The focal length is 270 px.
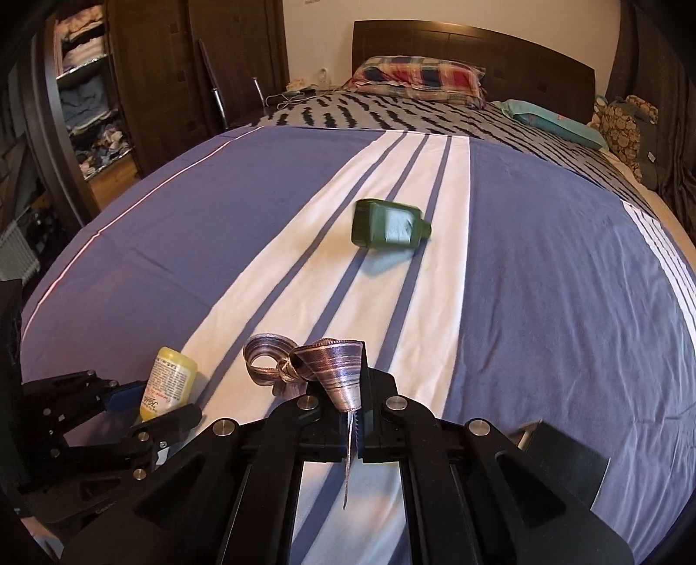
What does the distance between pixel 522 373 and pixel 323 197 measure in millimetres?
300

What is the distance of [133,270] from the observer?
0.263m

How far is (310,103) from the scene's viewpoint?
94.4cm

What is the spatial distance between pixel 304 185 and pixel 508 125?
0.872 metres

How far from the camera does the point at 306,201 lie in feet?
1.093

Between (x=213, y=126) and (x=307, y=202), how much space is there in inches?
53.05

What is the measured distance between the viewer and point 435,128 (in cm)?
60.5

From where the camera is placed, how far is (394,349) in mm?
180

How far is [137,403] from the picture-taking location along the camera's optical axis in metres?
0.130

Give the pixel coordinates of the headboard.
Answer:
(473,47)

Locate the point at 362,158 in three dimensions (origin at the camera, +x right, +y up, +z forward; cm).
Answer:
(2.6, 22.1, 42.7)

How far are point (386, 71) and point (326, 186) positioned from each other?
108.3 centimetres

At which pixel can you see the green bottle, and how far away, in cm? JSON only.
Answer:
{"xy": [389, 224], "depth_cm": 21.8}

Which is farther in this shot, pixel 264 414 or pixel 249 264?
pixel 249 264

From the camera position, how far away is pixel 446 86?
882 millimetres

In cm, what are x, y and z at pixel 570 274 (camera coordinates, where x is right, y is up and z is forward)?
(24.3, 1.3, 21.7)

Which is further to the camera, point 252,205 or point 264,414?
point 252,205

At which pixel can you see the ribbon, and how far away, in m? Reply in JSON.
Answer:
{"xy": [335, 370], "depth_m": 0.084}

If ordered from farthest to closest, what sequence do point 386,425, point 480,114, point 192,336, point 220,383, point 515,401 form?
point 480,114 > point 192,336 > point 220,383 > point 515,401 > point 386,425

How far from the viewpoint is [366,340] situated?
0.616 feet
